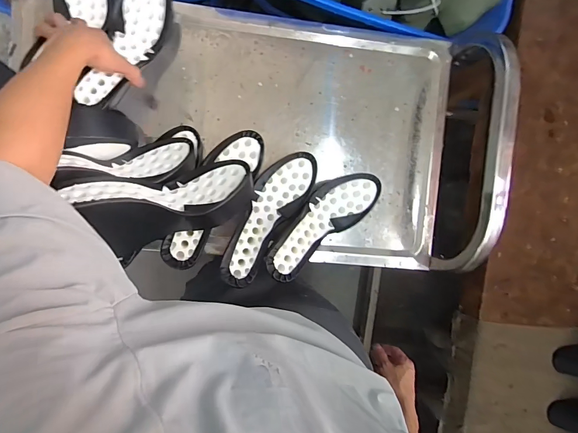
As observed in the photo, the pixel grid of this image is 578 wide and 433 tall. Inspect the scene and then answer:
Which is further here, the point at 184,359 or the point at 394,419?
the point at 394,419

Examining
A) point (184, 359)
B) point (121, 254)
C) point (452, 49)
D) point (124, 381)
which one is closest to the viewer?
point (124, 381)

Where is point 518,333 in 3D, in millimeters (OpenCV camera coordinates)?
(465, 239, 776)

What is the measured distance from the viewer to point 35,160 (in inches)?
13.46

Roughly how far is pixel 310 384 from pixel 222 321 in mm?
100

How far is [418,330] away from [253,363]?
1.357 meters

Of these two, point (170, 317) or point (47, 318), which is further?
point (170, 317)

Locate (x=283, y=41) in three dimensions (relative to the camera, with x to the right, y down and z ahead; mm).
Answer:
(-11, -323, 673)

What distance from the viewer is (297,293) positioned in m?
0.675

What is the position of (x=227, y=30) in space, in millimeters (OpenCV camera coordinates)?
(-113, -337, 653)

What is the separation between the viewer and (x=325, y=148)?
2.285 feet

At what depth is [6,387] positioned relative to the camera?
0.577 feet

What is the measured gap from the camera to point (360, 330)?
1.380 meters

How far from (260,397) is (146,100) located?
59.3 cm

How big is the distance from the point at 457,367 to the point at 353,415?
0.592 meters

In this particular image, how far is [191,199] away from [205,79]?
263 mm

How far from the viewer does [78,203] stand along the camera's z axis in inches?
16.39

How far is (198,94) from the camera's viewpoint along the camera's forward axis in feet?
2.154

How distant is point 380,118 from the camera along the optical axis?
0.708m

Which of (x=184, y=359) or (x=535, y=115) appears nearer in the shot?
(x=184, y=359)

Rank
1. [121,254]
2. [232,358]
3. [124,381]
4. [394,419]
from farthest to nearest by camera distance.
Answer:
[121,254] > [394,419] > [232,358] > [124,381]

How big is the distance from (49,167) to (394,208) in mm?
576

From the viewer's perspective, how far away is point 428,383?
1483 millimetres
